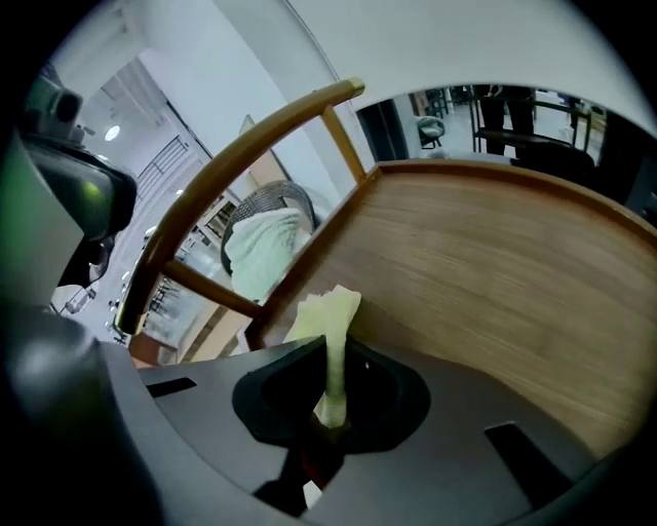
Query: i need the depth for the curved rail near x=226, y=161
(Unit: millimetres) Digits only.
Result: 100
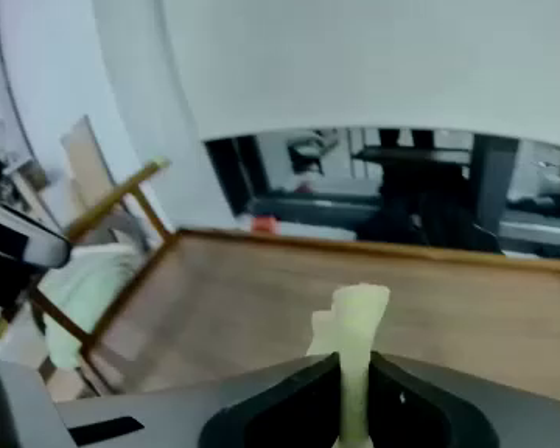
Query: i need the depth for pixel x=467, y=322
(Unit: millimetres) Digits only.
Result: 163
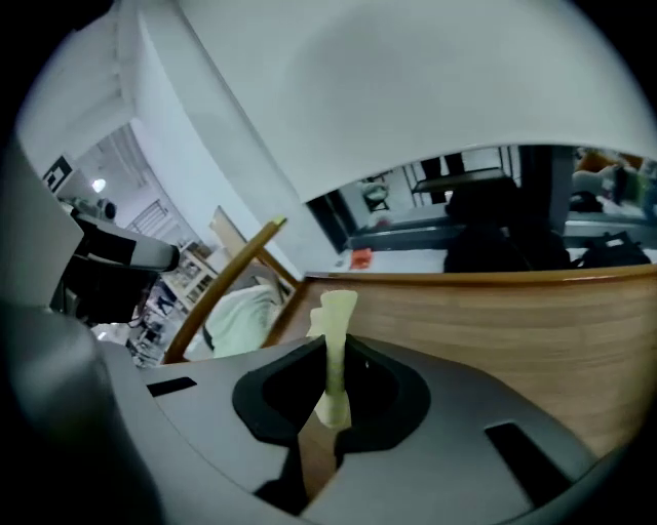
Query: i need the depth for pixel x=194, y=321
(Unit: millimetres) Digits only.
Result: 171
